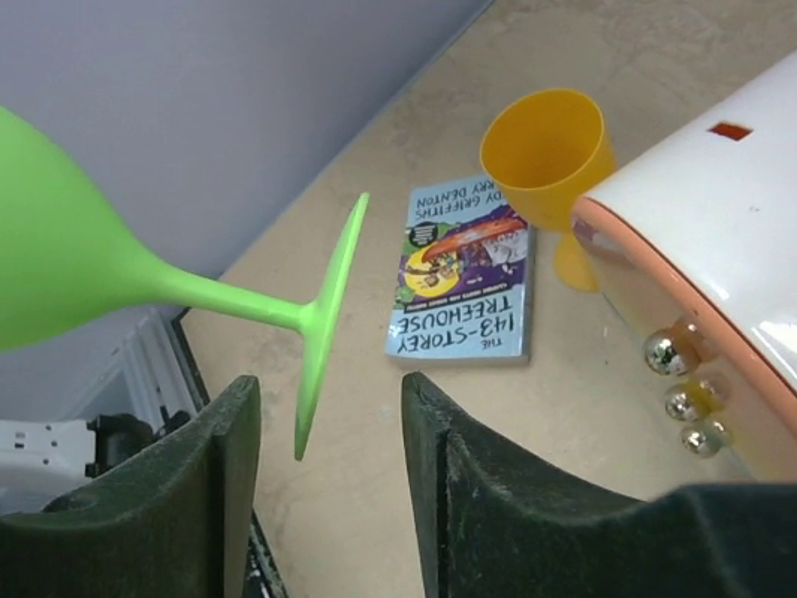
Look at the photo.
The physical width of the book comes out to 13 centimetres.
